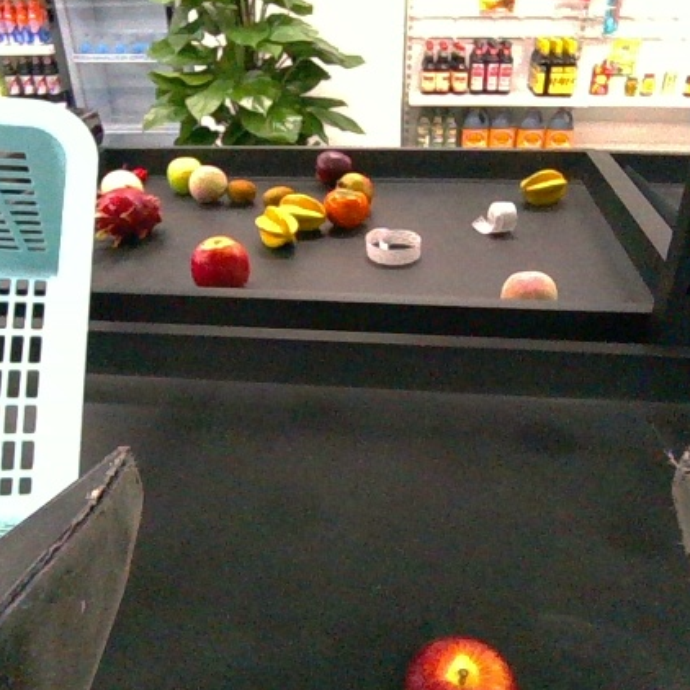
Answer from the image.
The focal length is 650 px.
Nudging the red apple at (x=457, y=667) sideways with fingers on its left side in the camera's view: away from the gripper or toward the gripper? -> away from the gripper
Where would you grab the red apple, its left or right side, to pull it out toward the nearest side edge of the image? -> right
